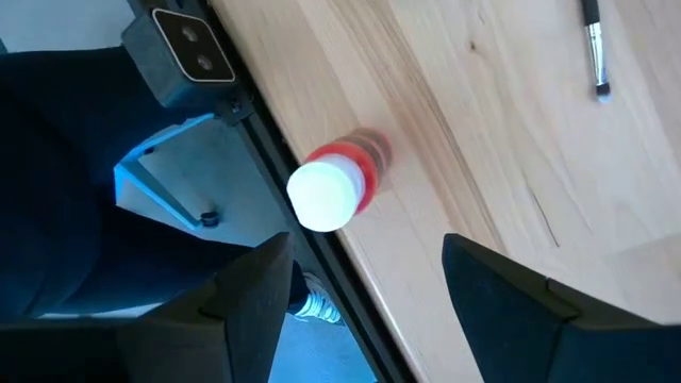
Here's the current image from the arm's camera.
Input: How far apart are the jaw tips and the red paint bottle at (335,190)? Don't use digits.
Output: three centimetres
